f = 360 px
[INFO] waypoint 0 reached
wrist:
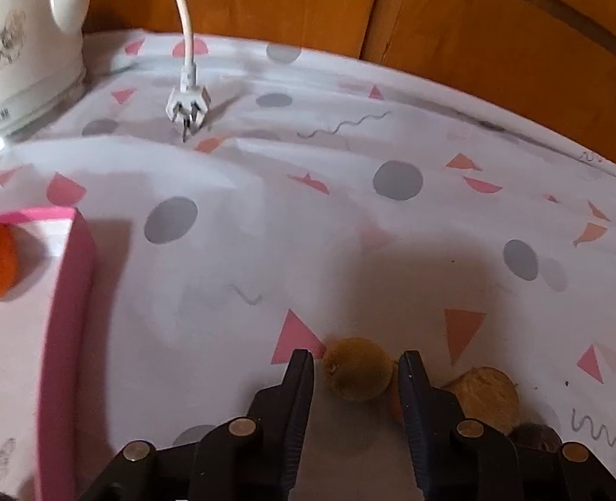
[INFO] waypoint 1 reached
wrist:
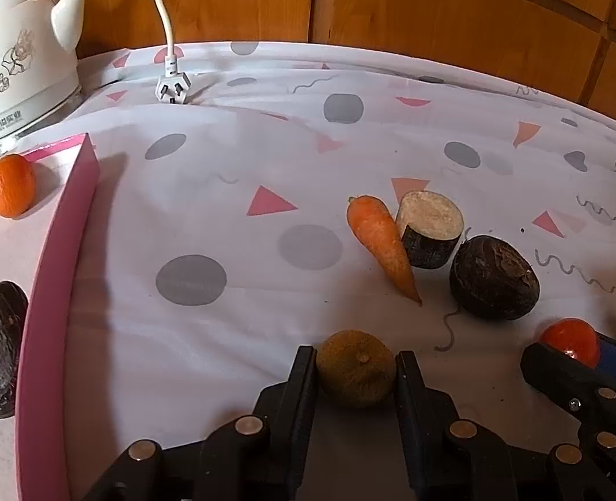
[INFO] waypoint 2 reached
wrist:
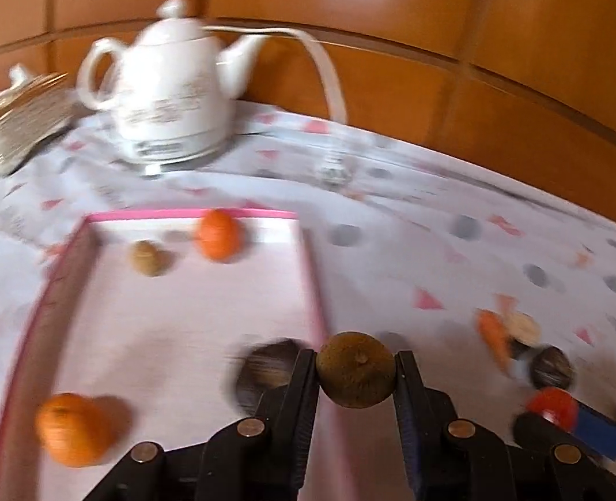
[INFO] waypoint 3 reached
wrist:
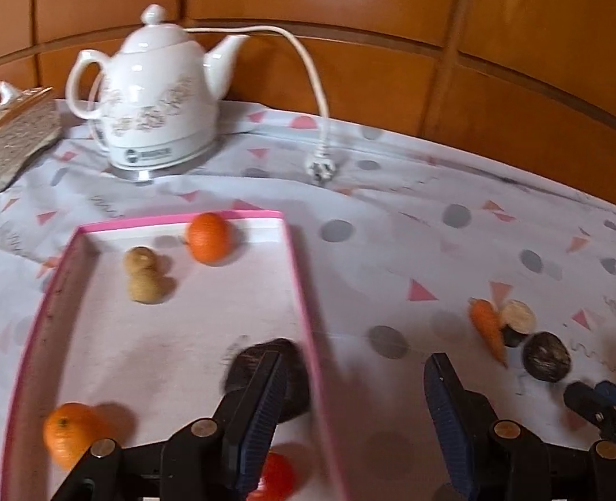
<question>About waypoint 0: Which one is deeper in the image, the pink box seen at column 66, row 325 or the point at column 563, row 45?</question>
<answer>The point at column 563, row 45</answer>
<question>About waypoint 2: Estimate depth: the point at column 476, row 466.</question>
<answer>0.057 m</answer>
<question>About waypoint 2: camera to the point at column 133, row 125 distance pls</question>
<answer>0.339 m</answer>
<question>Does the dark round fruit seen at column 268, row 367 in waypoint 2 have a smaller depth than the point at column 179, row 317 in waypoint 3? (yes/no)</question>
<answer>Yes</answer>
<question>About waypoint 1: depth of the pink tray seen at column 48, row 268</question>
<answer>0.110 m</answer>
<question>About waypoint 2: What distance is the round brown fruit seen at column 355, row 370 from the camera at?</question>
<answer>0.102 m</answer>
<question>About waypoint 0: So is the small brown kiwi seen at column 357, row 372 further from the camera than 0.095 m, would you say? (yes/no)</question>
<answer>Yes</answer>
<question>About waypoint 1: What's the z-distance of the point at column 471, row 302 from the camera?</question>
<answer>0.136 m</answer>
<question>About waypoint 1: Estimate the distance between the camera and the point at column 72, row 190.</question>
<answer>0.147 m</answer>
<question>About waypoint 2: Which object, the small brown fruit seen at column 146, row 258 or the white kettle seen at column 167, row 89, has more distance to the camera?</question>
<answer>The white kettle</answer>
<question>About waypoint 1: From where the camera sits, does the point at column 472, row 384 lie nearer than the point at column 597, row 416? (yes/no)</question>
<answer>No</answer>
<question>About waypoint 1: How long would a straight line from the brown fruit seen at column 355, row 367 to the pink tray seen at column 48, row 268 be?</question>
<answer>0.119 m</answer>
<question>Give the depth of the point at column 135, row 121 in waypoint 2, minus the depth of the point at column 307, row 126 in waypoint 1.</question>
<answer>0.086 m</answer>
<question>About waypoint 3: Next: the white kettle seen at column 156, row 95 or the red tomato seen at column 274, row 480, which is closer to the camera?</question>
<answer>The red tomato</answer>
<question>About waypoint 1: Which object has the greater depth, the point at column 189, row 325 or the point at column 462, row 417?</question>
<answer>The point at column 189, row 325</answer>
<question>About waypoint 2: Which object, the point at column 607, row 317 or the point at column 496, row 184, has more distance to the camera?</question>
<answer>The point at column 496, row 184</answer>
